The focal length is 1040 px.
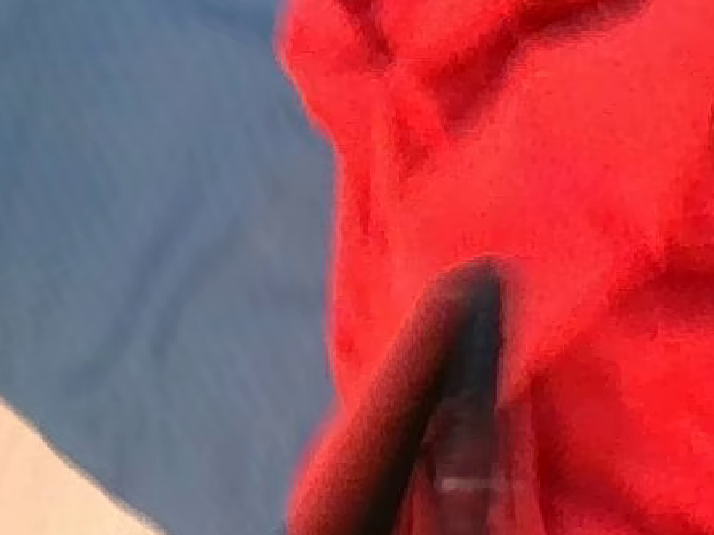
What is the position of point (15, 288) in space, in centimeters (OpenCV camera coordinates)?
(-9.8, 0.7, 33.8)

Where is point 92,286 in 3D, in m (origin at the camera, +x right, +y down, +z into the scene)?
(-0.072, 0.006, 0.319)

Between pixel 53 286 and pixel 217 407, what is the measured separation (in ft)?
0.207

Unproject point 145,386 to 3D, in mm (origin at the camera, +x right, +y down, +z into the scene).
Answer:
(-58, 34, 318)

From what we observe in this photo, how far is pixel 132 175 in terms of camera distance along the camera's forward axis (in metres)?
0.303

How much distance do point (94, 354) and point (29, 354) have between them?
0.028m

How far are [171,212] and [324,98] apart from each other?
2.92 inches

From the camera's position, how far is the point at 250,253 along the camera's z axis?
0.286 metres

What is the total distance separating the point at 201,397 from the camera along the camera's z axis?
307mm

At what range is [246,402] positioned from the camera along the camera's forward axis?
29.8cm

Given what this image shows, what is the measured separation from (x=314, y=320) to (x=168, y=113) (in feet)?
0.223

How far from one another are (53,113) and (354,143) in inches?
4.74

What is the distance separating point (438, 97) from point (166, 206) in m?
0.114

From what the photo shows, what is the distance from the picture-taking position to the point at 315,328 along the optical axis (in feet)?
0.916

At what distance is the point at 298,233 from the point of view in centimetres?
27.7

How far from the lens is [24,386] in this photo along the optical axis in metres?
0.353

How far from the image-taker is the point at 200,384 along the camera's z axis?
1.003ft

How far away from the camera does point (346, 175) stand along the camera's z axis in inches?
8.83
